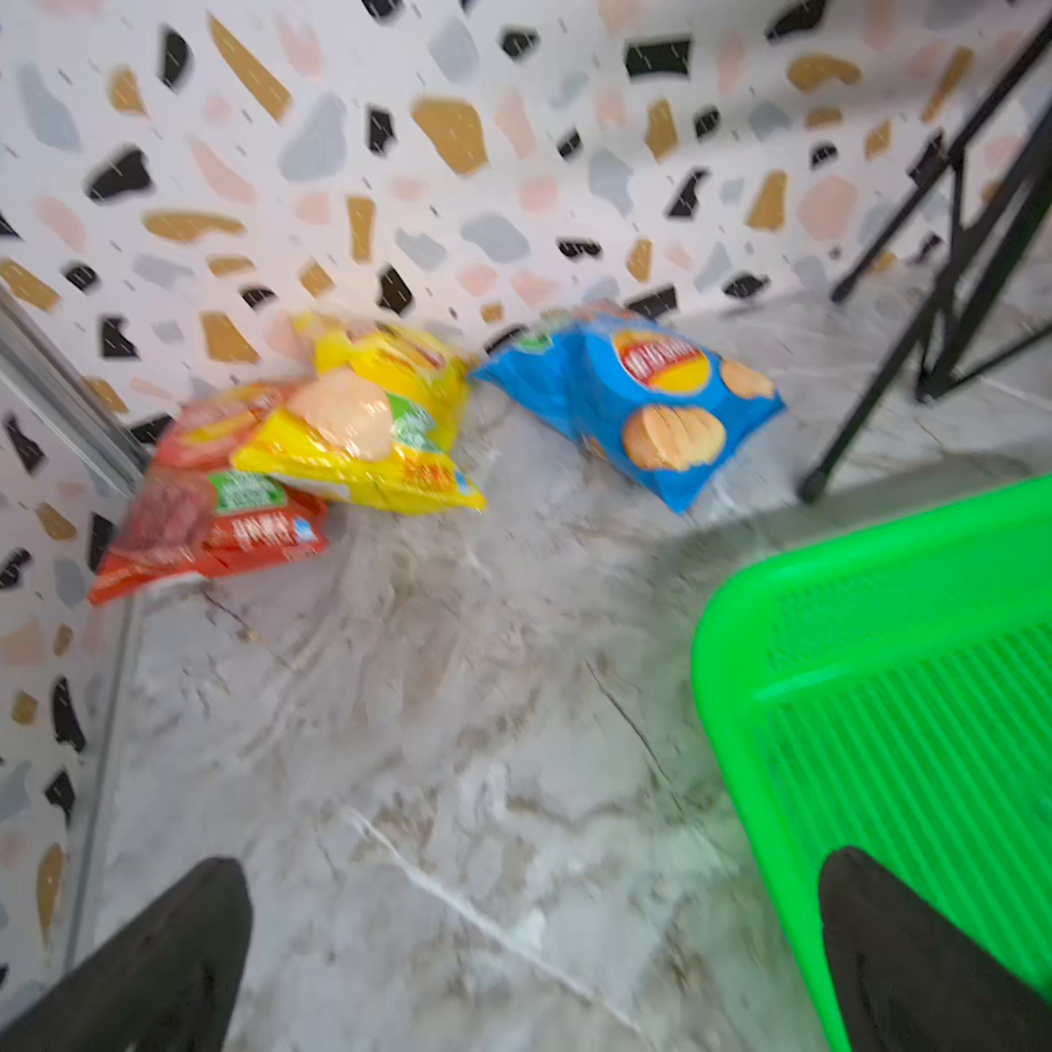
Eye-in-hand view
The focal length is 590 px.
Prompt: Is the blue chip bag @ (661, 407) too wide relative to a 0.056 m gripper opening?
(A) Yes (B) No
Response: A

Prompt: in the frame, does the yellow bag @ (358, 440) sit left or right of the blue chip bag @ (661, 407)?
(A) left (B) right
Response: A

Prompt: I need the red bag @ (217, 520) at the blue chip bag @ (661, 407). Do I move it left or right in the picture?
(A) left (B) right
Response: B

